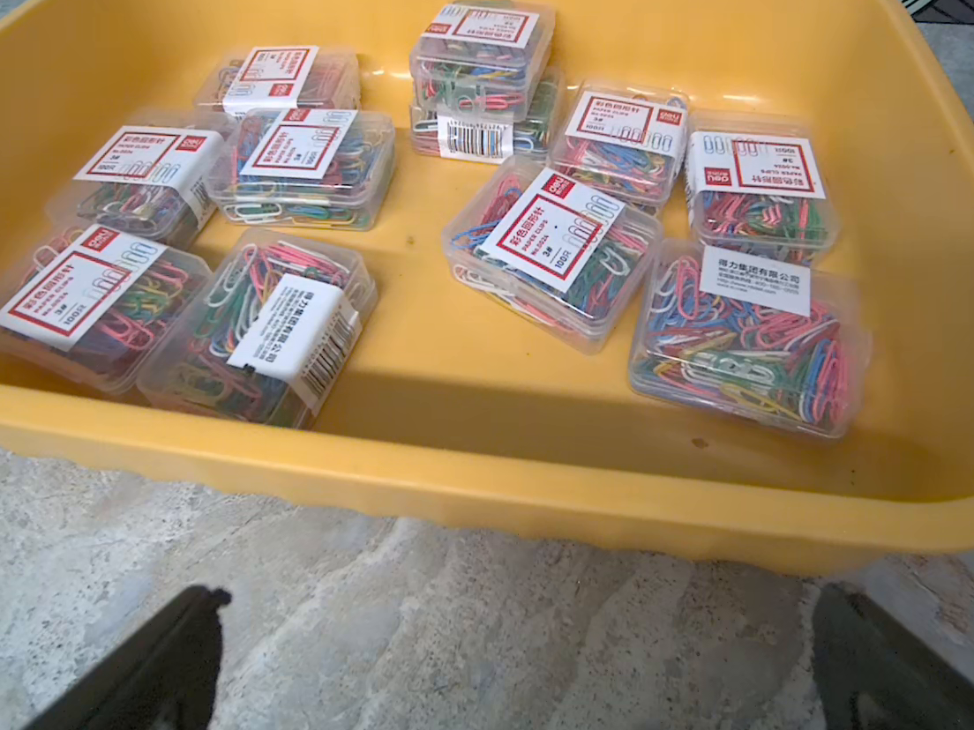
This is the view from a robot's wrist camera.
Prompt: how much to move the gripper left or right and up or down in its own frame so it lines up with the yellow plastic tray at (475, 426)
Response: left by 1.1 centimeters and down by 4.5 centimeters

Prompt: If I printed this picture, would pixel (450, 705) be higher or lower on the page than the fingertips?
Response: lower

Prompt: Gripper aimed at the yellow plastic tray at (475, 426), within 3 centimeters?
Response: no

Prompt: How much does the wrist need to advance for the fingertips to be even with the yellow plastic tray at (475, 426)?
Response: 10.0 centimeters

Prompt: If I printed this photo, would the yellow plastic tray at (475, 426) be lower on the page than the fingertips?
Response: no

